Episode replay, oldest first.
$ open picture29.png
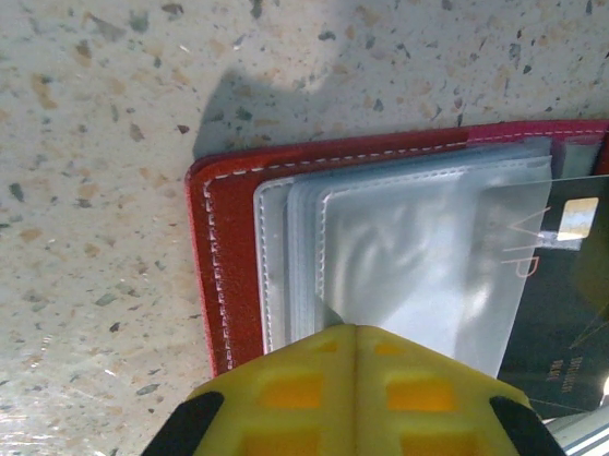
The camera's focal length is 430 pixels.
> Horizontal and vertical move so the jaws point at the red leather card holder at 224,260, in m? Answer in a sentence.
For the TCP to aim directly at the red leather card holder at 224,260, the required in-plane correction is 0.024 m to the left and 0.027 m up.
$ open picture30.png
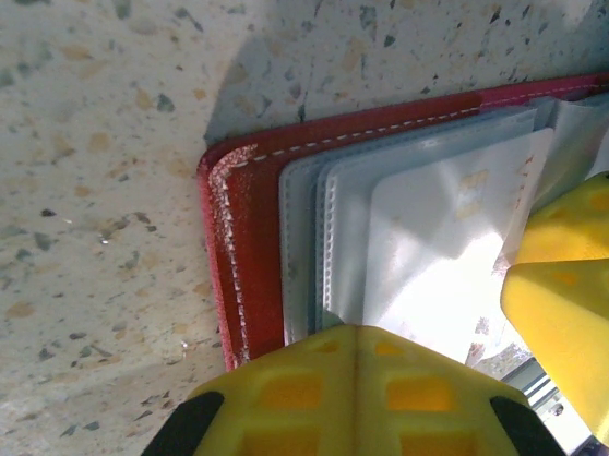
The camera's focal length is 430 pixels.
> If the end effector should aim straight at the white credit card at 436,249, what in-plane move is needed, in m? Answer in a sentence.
The end effector points straight at the white credit card at 436,249 after shifting 0.018 m to the right and 0.018 m up.
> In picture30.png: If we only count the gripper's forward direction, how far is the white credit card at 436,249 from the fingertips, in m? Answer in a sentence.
Along where the gripper points, the separation between its tips and the white credit card at 436,249 is 0.013 m.
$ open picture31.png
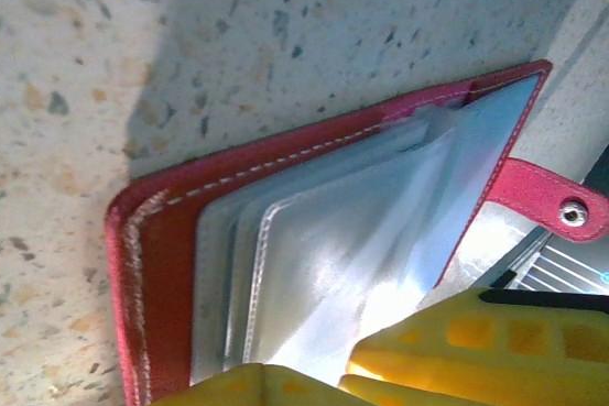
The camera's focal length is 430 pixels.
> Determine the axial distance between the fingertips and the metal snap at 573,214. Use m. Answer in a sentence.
The fingertips would draw even with the metal snap at 573,214 after a forward move of 0.089 m.
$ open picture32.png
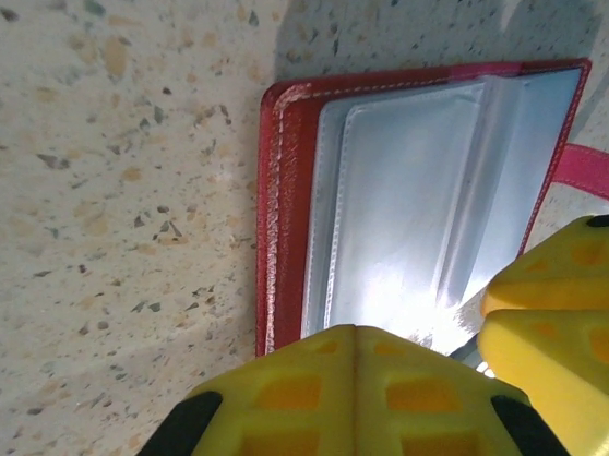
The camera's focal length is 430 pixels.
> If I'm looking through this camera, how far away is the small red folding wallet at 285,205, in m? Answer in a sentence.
From the lens, the small red folding wallet at 285,205 is about 0.092 m away.
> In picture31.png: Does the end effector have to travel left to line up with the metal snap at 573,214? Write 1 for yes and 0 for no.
0
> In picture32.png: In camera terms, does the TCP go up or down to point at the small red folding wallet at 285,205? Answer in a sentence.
The gripper, to aim squarely at the small red folding wallet at 285,205, must move in the image up.
